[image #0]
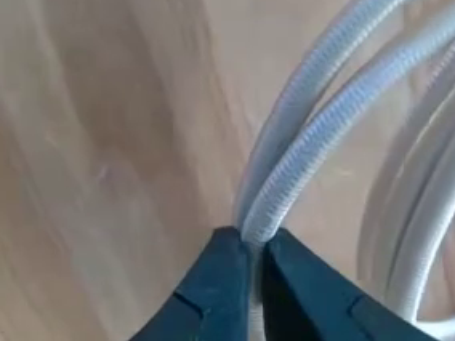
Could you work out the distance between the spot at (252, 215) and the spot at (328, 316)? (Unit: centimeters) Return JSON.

{"answer_cm": 3.2}

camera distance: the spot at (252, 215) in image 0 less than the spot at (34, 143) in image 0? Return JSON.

{"answer": true}

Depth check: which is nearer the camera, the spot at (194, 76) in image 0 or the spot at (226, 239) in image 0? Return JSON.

{"answer": "spot at (226, 239) in image 0"}

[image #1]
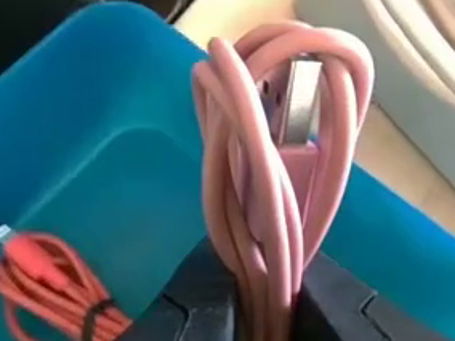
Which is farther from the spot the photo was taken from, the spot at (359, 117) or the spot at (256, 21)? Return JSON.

{"answer": "spot at (256, 21)"}

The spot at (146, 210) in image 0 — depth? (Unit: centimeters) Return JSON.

{"answer_cm": 13.8}

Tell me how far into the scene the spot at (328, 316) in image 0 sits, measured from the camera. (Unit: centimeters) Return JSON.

{"answer_cm": 6.9}

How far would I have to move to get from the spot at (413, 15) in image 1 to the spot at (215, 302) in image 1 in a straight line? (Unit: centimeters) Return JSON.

{"answer_cm": 12.4}

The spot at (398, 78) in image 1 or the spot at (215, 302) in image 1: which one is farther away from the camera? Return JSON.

{"answer": "spot at (398, 78) in image 1"}

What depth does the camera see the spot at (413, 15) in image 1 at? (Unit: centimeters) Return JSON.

{"answer_cm": 16.0}

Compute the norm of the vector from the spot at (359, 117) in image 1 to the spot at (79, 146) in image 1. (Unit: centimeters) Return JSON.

{"answer_cm": 14.0}

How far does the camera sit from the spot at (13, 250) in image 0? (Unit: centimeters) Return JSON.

{"answer_cm": 13.1}

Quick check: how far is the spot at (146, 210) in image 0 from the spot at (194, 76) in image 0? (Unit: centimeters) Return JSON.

{"answer_cm": 3.8}

